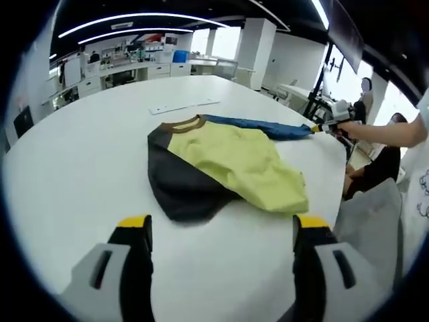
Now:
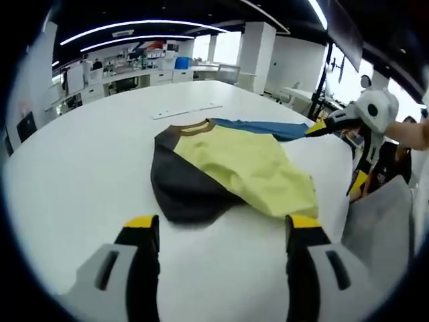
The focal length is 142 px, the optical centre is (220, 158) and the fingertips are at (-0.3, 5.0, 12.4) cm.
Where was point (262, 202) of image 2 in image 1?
[256, 198]
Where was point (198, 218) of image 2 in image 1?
[196, 215]
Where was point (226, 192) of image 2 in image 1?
[223, 189]
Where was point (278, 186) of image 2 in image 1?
[271, 181]
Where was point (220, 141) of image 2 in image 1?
[211, 137]
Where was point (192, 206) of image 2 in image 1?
[190, 203]
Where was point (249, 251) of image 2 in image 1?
[246, 246]
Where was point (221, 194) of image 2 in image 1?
[218, 191]
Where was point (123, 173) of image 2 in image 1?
[119, 171]
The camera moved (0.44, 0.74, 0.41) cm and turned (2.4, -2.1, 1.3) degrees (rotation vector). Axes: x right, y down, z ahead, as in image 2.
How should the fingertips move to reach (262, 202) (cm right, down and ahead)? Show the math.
In image 1: (256, 198)
Lens distortion: small
Without the rotation = (256, 198) rotated by (-2.4, 2.1, -1.3) degrees = (263, 204)
Parallax in y = 204 - 202 = 2 px, too small to triangulate
Depth by eye ~ 18.7 cm
Right of the camera ~ 5.9 cm
Down from the camera ~ 6.3 cm
Offset = (right, down, depth) - fingertips = (5.9, 6.3, 18.7) - (-0.3, 5.0, 12.4) = (6.2, 1.3, 6.3) cm
Would closing now pinch that exact spot? no
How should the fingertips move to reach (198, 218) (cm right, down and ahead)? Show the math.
In image 1: (196, 215)
Lens distortion: small
Without the rotation = (196, 215) rotated by (-2.4, 2.1, -1.3) degrees = (202, 222)
Parallax in x = 202 - 198 = 4 px, too small to triangulate
Depth by eye ~ 18.2 cm
Right of the camera ~ -3.0 cm
Down from the camera ~ 8.3 cm
Offset = (right, down, depth) - fingertips = (-3.0, 8.3, 18.2) - (-0.3, 5.0, 12.4) = (-2.7, 3.3, 5.8) cm
Would closing now pinch that exact spot? no
